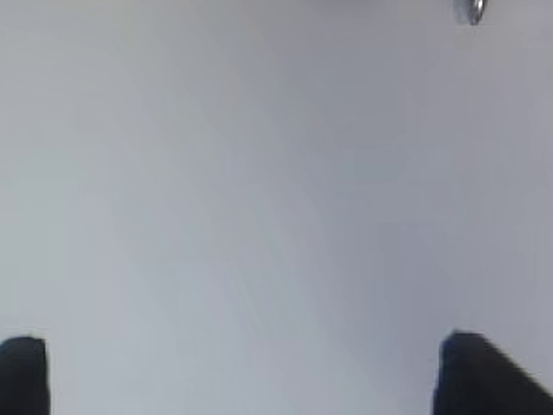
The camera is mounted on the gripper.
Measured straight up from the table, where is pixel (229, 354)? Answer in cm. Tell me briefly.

Its height is 0.0 centimeters.

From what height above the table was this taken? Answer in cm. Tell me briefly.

It's 35.0 centimeters up.

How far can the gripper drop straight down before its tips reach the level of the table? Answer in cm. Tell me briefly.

The drop is 22.8 centimeters.

